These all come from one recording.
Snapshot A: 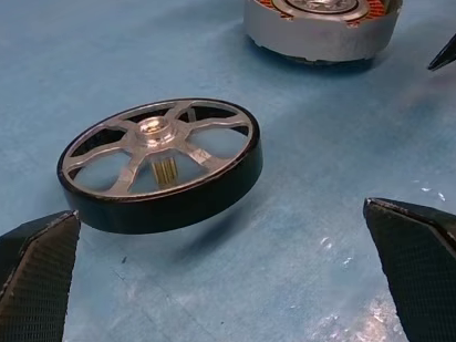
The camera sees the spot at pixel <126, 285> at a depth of 0.162 m.
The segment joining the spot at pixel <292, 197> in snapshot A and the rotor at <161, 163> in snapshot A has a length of 0.060 m.
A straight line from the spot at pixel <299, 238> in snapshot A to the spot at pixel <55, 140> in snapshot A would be 0.128 m long.
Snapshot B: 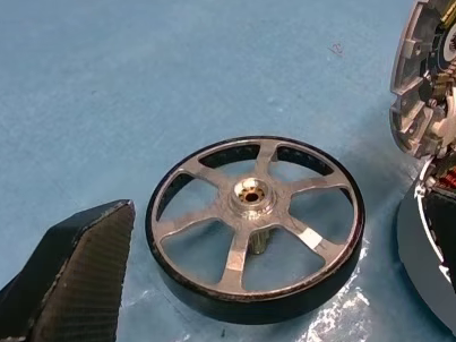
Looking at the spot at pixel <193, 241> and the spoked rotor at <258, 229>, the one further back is the spot at pixel <193, 241>.
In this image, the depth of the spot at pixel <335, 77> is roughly 0.255 m.
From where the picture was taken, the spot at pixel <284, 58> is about 0.261 m away.
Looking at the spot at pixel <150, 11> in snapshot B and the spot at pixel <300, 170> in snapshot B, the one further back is the spot at pixel <150, 11> in snapshot B.
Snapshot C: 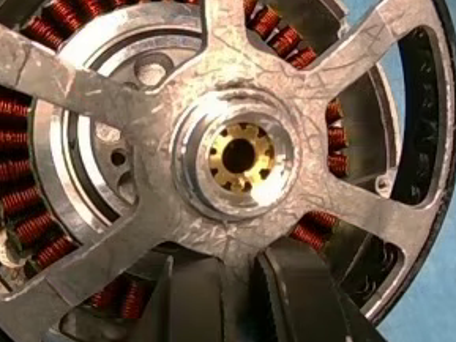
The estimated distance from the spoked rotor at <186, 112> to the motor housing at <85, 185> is 0.031 m.
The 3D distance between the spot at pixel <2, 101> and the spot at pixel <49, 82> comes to 0.031 m.
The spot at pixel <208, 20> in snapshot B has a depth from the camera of 0.276 m.
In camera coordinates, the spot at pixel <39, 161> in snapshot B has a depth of 0.211 m.
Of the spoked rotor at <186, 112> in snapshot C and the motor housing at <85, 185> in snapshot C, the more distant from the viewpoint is the motor housing.
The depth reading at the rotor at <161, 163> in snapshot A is 0.179 m.
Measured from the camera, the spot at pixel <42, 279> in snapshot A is 0.079 m away.
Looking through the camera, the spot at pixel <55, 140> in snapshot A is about 0.214 m away.
